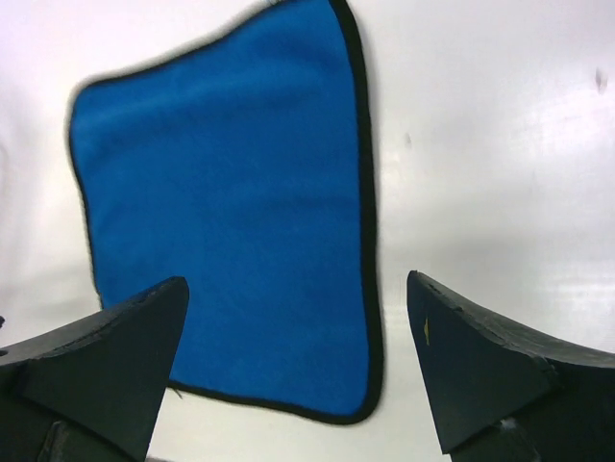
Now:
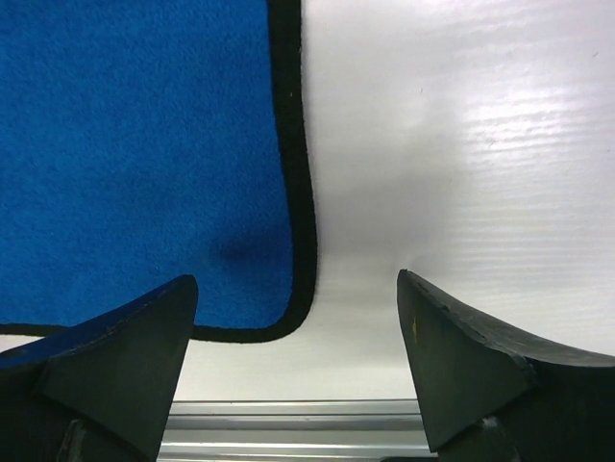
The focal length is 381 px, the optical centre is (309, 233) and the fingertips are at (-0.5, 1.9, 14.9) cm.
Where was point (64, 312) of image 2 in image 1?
[225, 382]
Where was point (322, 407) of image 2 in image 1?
out of view
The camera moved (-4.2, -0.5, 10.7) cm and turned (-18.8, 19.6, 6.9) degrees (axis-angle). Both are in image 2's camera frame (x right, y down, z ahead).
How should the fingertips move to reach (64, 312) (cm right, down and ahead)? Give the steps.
Match in image 1: (225, 382)
Lens distortion: small
Without the rotation = (225, 382) rotated by (18.8, -19.6, -6.9) degrees = (97, 277)
Disparity in y = 277 - 312 = -35 px
Pixels from centre = 277 - 233 = 44 px
Depth = (focal length * move down - pixels from centre * move ahead) / disparity = (381 * (-0.5) - 44 * 10.7) / (-35) = (-190.5 - 470.8) / (-35) = -661.3 / (-35) = 18.9 cm
Right of the camera = (x - centre x) * depth / focal length = (64 - 309) * 18.9 / 381 = -12.2 cm
Down from the camera = (y - centre y) * depth / focal length = (312 - 233) * 18.9 / 381 = 3.9 cm
From the fingertips = (right, down, depth) - fingertips = (-12.2, 3.9, 18.9) - (-0.5, 1.9, 14.9) = (-11.7, 2.0, 4.0) cm
Between the fingers? no
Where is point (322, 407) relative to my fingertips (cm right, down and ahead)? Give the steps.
Match in image 1: out of view, so can't triangulate
Depth by eye ~ 20.8 cm
Right of the camera = (x - centre x) * depth / focal length = (322 - 309) * 20.8 / 381 = 0.7 cm
Down from the camera = (y - centre y) * depth / focal length = (407 - 233) * 20.8 / 381 = 9.5 cm
From the fingertips = (right, down, depth) - fingertips = (0.7, 9.5, 20.8) - (-0.5, 1.9, 14.9) = (1.2, 7.6, 5.9) cm
Between the fingers? no
